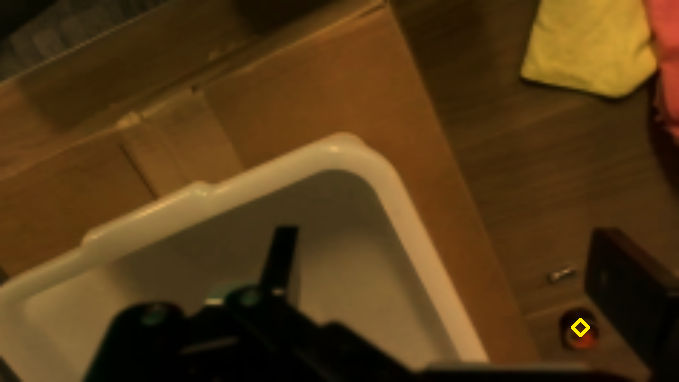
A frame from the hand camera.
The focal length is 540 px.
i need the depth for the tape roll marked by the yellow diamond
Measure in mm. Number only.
714
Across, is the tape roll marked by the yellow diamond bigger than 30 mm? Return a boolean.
True
